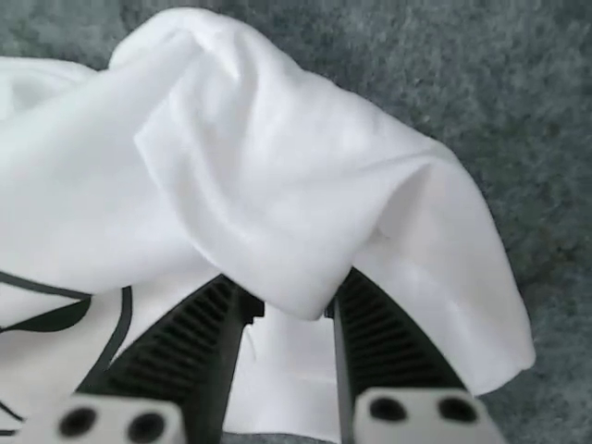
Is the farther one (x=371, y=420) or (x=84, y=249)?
(x=84, y=249)

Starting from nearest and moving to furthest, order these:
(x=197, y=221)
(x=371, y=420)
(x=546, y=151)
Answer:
(x=371, y=420)
(x=197, y=221)
(x=546, y=151)

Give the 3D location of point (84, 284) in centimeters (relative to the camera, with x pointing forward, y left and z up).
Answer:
(11.7, 5.7, -1.9)

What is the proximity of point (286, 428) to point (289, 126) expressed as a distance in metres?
0.10

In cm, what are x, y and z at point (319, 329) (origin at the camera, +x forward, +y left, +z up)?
(14.3, -1.0, -3.9)

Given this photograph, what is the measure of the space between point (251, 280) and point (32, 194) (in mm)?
59

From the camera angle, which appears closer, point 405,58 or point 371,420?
point 371,420

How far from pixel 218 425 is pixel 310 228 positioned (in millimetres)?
51

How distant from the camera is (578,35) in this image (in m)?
0.12

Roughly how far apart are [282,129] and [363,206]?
0.03 meters

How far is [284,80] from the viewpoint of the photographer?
10.8 cm

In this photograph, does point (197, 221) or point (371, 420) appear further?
point (197, 221)

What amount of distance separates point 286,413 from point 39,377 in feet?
0.29

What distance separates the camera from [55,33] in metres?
0.14

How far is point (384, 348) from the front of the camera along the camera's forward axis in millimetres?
93

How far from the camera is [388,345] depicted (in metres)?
0.09

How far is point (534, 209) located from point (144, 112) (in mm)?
119

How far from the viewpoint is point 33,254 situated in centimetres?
11.1

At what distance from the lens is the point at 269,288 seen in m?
0.10

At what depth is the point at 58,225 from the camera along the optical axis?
0.11 meters

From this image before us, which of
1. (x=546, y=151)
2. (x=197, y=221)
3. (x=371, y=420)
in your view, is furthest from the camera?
(x=546, y=151)

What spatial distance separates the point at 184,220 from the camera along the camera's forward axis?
0.10m

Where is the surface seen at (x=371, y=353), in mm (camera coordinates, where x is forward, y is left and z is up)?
(91, -18, -30)
